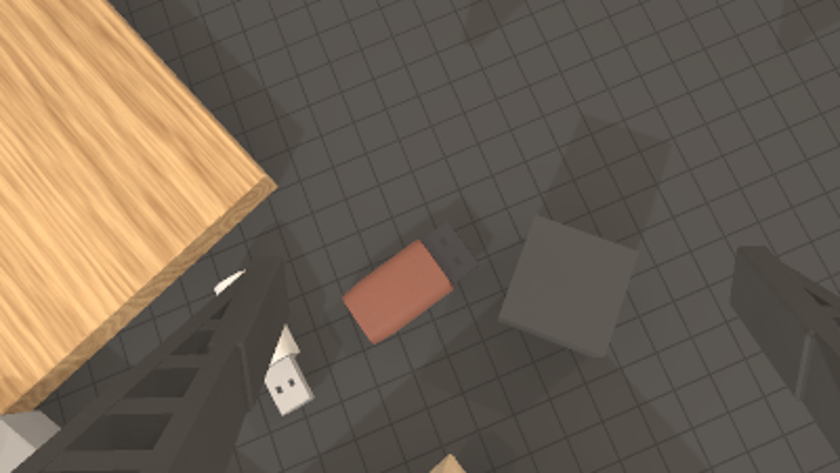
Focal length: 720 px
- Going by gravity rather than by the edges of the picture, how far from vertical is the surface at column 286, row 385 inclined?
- 89 deg
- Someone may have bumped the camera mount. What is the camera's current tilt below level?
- 79 deg
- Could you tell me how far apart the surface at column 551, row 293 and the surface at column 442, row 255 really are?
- 1.4 inches
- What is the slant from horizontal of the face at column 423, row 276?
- 0 deg
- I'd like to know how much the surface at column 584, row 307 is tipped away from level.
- 0 deg
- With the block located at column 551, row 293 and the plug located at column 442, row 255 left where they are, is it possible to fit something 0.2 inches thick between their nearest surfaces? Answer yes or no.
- yes
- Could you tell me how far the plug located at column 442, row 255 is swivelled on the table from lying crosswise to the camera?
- 36 deg
